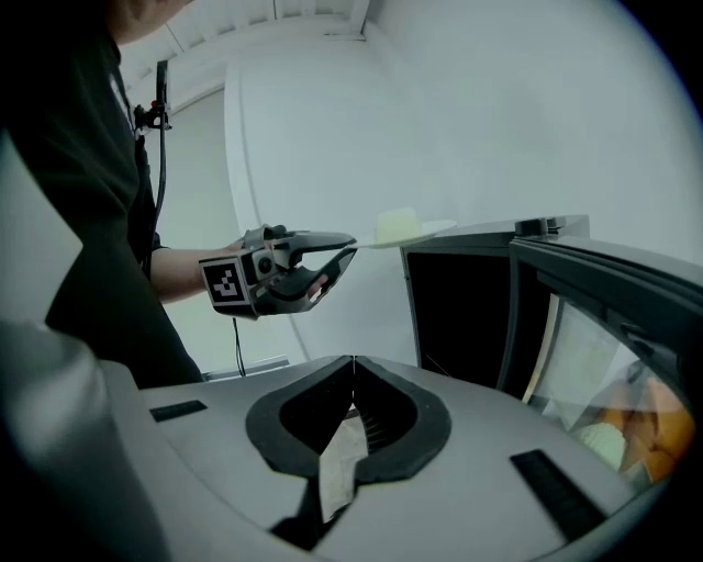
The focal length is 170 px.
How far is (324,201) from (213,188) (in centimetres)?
67.4

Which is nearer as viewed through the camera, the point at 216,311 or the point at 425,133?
the point at 216,311

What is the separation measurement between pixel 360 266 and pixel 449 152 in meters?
0.726

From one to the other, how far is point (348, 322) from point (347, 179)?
704mm

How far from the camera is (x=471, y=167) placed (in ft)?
1.842

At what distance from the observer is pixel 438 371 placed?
1.487 feet

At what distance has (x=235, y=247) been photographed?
0.634 feet

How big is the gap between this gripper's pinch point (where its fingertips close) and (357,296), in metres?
0.708

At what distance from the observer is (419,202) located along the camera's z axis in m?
0.779

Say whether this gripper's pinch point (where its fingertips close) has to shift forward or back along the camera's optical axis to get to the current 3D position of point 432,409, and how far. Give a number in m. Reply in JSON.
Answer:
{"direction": "back", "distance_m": 0.057}

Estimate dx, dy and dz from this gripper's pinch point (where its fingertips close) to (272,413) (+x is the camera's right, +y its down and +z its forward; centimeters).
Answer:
(-2.2, -0.4, -6.0)

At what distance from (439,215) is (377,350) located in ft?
2.684

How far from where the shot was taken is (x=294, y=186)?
0.693m

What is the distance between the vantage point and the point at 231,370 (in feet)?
3.562

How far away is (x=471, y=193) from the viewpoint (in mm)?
614

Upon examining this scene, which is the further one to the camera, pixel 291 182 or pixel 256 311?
pixel 291 182

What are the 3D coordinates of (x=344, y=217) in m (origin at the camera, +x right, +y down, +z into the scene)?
(-0.044, -0.279, 0.747)

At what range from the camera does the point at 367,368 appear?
0.279ft

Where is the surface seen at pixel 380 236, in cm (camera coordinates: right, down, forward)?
(3.3, -5.0, 19.6)

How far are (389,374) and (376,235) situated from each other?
0.160 m

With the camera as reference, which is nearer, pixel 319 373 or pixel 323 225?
pixel 319 373

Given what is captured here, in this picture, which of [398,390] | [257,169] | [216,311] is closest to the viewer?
[398,390]

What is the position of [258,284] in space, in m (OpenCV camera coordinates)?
(-0.103, 0.008, 0.165)

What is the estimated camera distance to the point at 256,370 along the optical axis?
1121mm

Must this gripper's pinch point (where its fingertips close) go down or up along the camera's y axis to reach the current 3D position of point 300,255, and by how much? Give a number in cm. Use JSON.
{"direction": "up", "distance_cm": 8.4}

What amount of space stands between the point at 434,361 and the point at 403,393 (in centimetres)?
53.1

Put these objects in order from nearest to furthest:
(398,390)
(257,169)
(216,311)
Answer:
(398,390), (216,311), (257,169)
